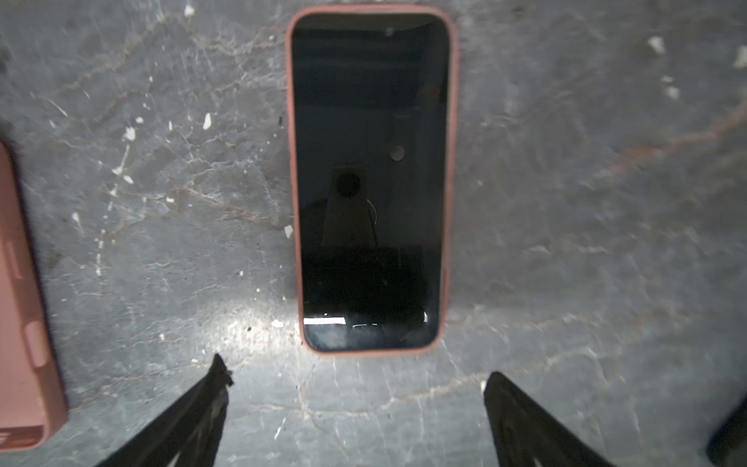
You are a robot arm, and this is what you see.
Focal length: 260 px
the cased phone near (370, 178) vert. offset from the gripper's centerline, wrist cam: 52 mm up
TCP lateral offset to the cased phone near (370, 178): 8 mm to the right
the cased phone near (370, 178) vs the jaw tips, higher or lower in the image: higher
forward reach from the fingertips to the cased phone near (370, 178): 67 mm
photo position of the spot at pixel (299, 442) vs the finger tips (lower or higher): lower
